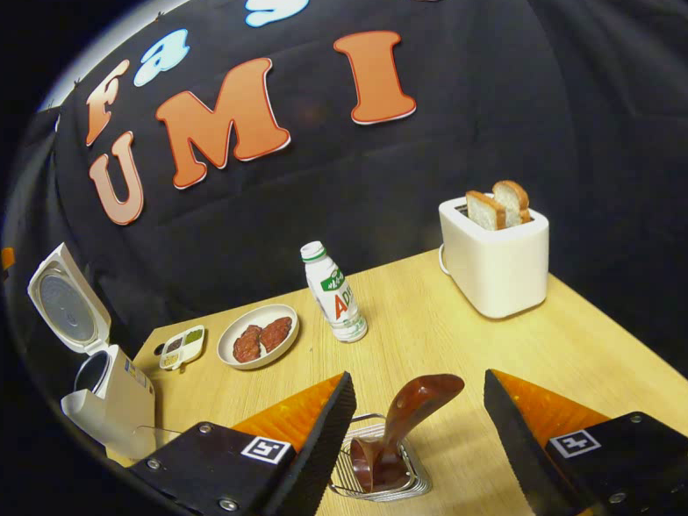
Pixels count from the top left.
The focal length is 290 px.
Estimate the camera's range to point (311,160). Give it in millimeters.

The camera is 648 millimeters from point (311,160).

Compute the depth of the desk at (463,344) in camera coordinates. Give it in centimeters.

Around 36.6 centimeters.

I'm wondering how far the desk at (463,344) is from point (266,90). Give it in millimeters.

Roughly 740 millimeters.

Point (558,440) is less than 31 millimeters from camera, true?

No.

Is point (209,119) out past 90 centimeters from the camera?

No.

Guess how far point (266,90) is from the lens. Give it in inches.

22.2 inches.

